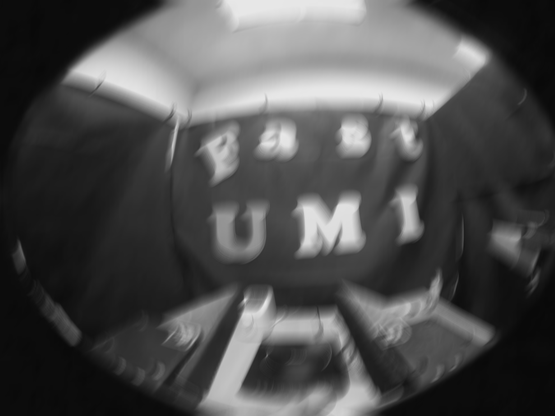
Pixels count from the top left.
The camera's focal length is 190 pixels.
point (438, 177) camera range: 80.0 cm
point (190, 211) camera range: 94.3 cm
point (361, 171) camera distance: 92.2 cm
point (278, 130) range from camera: 101.5 cm
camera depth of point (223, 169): 99.3 cm
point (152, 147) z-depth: 85.2 cm
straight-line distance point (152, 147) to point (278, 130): 77.5 cm
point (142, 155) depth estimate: 78.6 cm
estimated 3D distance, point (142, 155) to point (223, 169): 50.3 cm
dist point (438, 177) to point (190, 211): 149.2 cm
